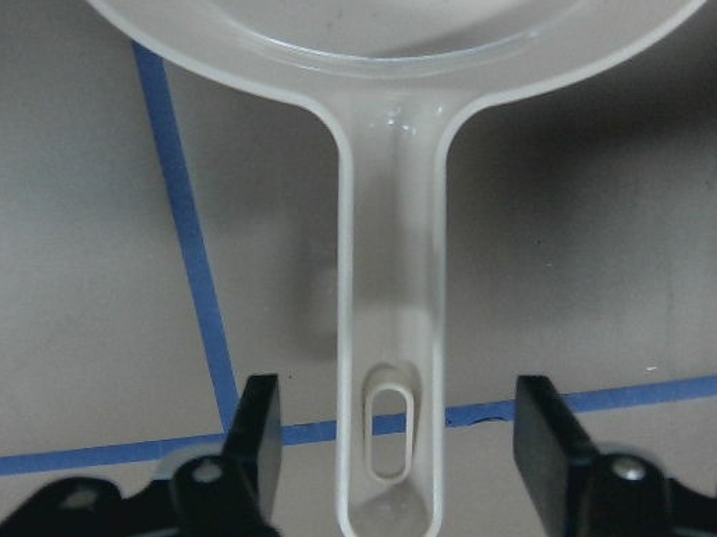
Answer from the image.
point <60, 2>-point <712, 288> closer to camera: Point <60, 2>
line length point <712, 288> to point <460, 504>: 143 millimetres
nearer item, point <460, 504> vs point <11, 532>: Point <11, 532>
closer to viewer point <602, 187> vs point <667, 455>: Point <602, 187>
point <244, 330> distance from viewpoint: 272 millimetres
